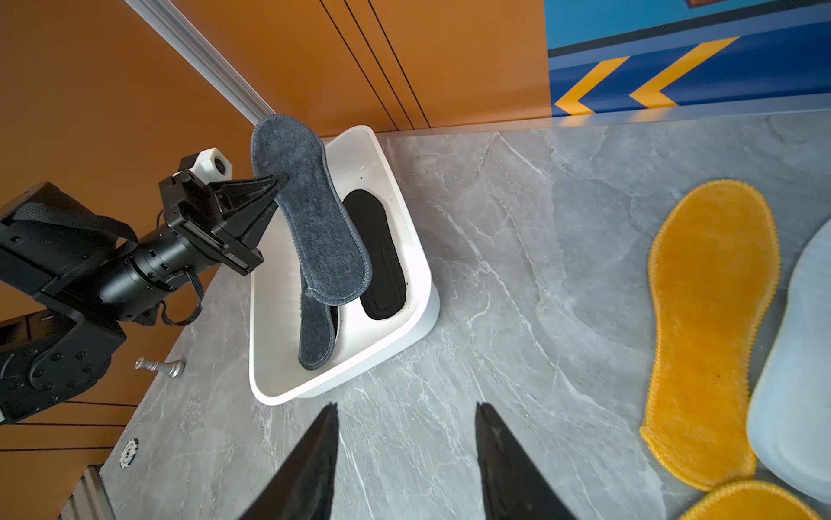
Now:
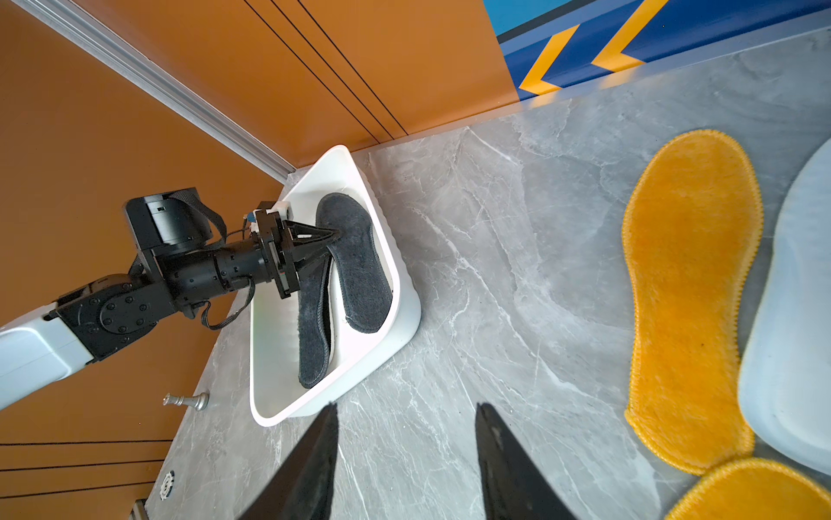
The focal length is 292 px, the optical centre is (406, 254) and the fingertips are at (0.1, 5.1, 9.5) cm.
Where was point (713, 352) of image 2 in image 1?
[727, 383]
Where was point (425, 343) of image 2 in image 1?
[439, 340]
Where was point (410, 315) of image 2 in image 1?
[427, 311]
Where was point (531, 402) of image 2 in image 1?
[548, 409]
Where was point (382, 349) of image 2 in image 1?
[394, 342]
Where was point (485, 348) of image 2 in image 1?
[503, 353]
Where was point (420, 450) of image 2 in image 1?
[429, 443]
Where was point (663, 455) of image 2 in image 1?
[674, 471]
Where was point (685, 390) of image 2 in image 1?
[698, 414]
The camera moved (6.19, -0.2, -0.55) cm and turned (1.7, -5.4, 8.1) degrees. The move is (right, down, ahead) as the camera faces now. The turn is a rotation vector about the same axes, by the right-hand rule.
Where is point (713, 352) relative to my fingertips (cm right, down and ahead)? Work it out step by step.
Match in image 1: (727, 383)
Lens distortion: small
With the camera's turn undone = (727, 383) rotated by (-1.7, 5.4, -8.1) degrees = (819, 355)
Shift in x = 819 − 713 = 106 px
Pixels from centre = 819 − 406 = 413 px
Depth = (focal length × move right − pixels from centre × move ahead) / shift = (292 × 6.19 − 413 × (-0.55)) / 106 = (1807.48 − (-227.15)) / 106 = 2034.63 / 106 = 19.2 cm
Right of the camera ≈ 20.3 cm
Down from the camera ≈ 6.1 cm
From the fingertips = (right, down, depth) − fingertips = (20.3, 6.1, 19.2) − (0.1, 5.1, 9.5) = (20.2, 1.0, 9.7) cm
Between the fingers? no
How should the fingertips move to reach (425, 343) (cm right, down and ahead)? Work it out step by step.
Match in image 1: (439, 340)
Lens distortion: small
With the camera's turn undone = (439, 340) rotated by (-1.7, 5.4, -8.1) degrees = (480, 343)
Shift in x = 480 − 425 = 55 px
Pixels from centre = 480 − 406 = 74 px
Depth = (focal length × move right − pixels from centre × move ahead) / shift = (292 × 6.19 − 74 × (-0.55)) / 55 = (1807.48 − (-40.7)) / 55 = 1848.18 / 55 = 33.6 cm
Right of the camera ≈ 2.2 cm
Down from the camera ≈ 9.6 cm
From the fingertips = (right, down, depth) − fingertips = (2.2, 9.6, 33.6) − (0.1, 5.1, 9.5) = (2.1, 4.5, 24.1) cm
Between the fingers? no
